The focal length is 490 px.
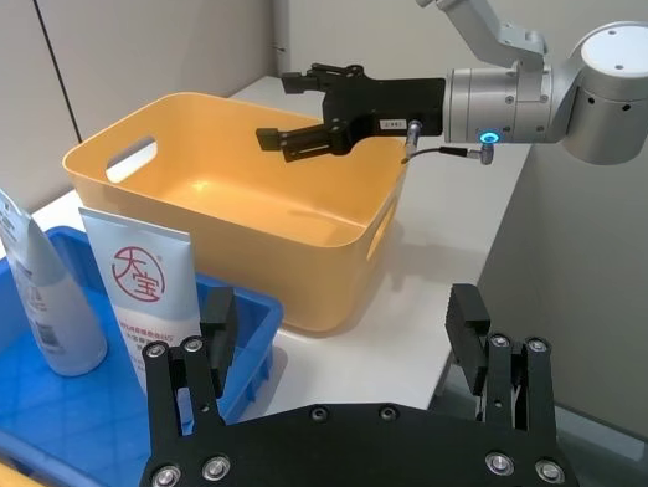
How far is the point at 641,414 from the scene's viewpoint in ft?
3.806

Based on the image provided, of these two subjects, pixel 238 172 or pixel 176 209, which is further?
pixel 238 172

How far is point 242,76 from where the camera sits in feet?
2.962

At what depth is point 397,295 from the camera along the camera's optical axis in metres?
0.520

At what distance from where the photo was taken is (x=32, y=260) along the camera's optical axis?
31.8cm

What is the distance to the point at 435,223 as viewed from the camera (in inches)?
24.83

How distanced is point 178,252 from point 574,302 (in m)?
0.993

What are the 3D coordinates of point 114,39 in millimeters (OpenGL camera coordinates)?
(-259, 253, -603)

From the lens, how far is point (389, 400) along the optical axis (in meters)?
0.416

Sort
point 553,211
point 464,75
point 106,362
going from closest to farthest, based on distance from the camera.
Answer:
point 464,75
point 106,362
point 553,211

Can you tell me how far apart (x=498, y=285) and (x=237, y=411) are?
86.0cm

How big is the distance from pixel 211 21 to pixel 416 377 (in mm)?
629

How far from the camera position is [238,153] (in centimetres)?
59.1

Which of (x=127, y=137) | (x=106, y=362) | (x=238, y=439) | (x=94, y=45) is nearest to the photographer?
(x=238, y=439)

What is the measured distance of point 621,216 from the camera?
88.7 centimetres

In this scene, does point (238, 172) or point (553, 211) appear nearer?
point (238, 172)

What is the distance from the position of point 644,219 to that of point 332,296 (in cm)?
74.0

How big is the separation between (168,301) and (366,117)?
0.203 metres

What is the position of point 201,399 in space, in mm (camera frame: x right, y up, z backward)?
(-35, -44, -137)

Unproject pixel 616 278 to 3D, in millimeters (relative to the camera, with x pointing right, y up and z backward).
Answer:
(587, -71, -969)

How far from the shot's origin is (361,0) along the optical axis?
840 millimetres

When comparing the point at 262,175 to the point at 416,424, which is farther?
the point at 262,175

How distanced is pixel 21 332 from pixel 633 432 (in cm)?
136.3
